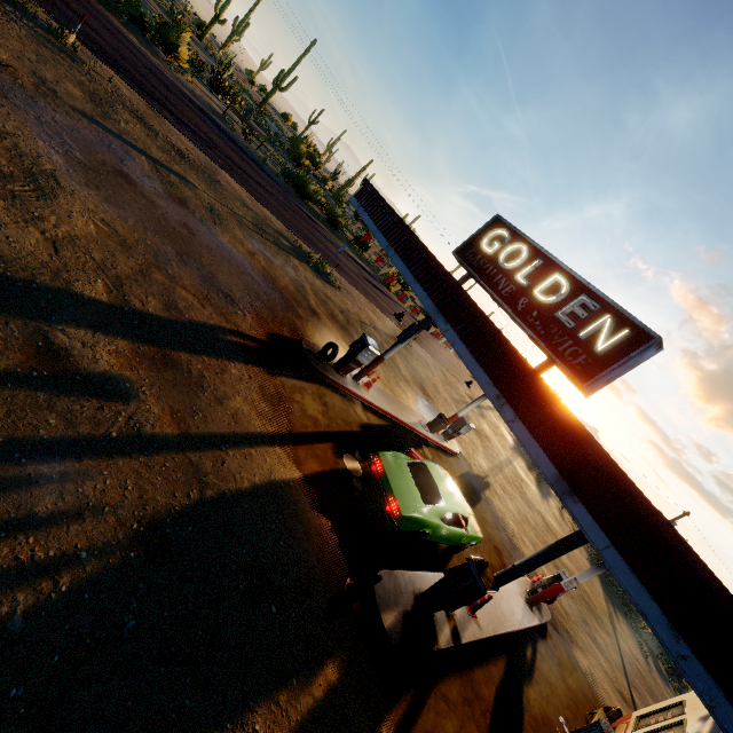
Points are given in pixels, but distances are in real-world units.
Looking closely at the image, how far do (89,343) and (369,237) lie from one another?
28.2 feet

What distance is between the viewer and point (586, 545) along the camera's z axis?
32.7 metres

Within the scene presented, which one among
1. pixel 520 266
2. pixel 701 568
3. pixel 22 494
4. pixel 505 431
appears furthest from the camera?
pixel 505 431

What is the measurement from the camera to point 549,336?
7715 mm

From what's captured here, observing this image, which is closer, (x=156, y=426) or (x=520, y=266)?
(x=156, y=426)

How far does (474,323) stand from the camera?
651cm

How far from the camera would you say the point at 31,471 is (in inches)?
157

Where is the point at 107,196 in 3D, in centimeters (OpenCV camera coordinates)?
(-599, -393, 847)

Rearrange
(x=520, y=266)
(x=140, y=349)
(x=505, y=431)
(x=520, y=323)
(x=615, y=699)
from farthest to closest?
(x=505, y=431) → (x=615, y=699) → (x=520, y=266) → (x=520, y=323) → (x=140, y=349)

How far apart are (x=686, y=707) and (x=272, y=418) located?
14.5 meters

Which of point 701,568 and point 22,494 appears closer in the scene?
point 701,568

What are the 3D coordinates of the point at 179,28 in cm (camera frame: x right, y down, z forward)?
(-1562, -2822, 3056)

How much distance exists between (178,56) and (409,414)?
2511 cm

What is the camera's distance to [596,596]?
23188 millimetres

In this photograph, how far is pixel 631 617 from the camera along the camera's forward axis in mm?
26875

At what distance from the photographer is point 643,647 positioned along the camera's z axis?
2386 cm

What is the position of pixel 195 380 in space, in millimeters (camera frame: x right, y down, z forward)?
(-3206, 268, 6863)

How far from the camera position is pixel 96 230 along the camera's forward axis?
7.41m

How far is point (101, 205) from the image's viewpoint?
26.5 feet

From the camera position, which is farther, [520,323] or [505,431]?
[505,431]

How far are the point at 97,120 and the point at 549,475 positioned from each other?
1423 cm

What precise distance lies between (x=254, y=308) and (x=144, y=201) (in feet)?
12.7

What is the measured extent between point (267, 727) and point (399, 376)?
51.2 feet
